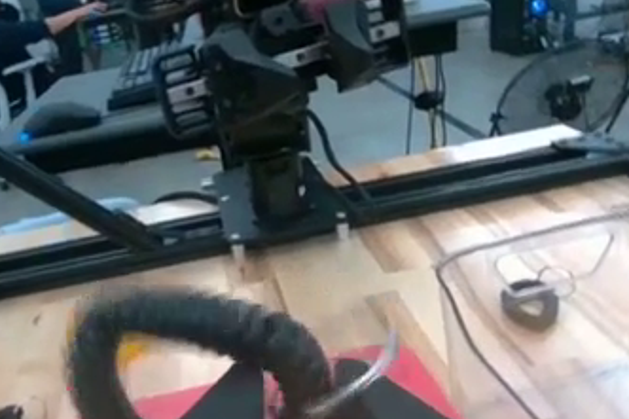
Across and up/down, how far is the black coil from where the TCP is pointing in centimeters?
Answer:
left by 0.8 centimetres / up by 1.1 centimetres
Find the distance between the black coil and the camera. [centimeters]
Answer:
10.3 centimetres
